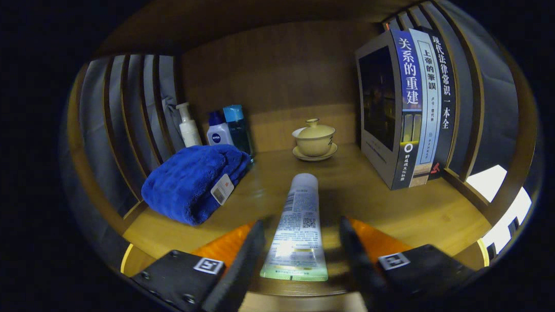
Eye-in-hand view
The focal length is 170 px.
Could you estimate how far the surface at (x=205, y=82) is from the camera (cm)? 37.5 cm
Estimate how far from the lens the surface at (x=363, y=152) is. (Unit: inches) 12.6 in
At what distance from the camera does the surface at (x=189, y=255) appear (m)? 0.070 m
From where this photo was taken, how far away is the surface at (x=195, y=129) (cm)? 39.6 cm
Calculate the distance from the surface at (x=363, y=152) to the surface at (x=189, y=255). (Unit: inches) 13.8 in
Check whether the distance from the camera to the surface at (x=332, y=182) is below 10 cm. Nope
